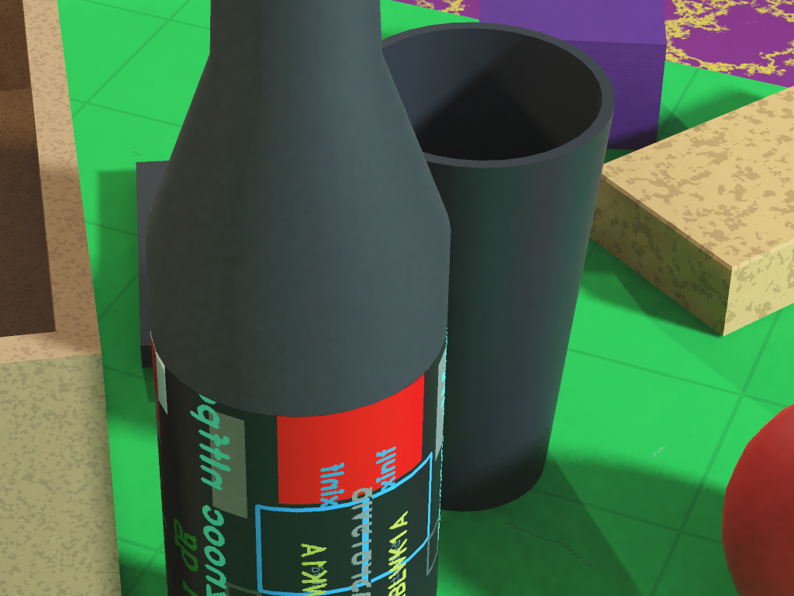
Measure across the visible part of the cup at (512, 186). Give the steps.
Actual size ≈ 11.5 cm
Endpoints: (492, 23), (547, 454)
Size in pixels = √((547 - 492)² + (454 - 23)²) = 434 px
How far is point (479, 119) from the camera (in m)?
0.553
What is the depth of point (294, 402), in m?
0.416
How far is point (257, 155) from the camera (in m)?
0.396
